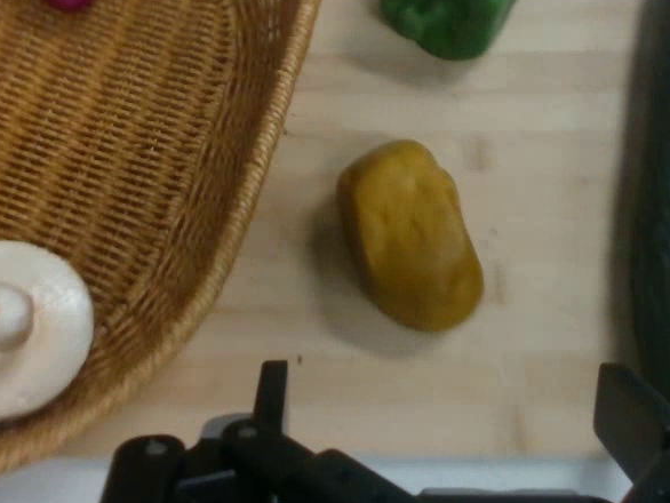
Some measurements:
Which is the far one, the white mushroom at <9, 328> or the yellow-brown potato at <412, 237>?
the yellow-brown potato
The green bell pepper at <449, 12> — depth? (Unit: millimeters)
355 mm
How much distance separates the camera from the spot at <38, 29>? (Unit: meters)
0.373 m
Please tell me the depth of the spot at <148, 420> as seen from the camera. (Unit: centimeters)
31.8 cm
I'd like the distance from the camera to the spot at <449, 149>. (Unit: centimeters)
37.0 cm
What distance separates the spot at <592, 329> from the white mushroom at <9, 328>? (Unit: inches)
10.3 in
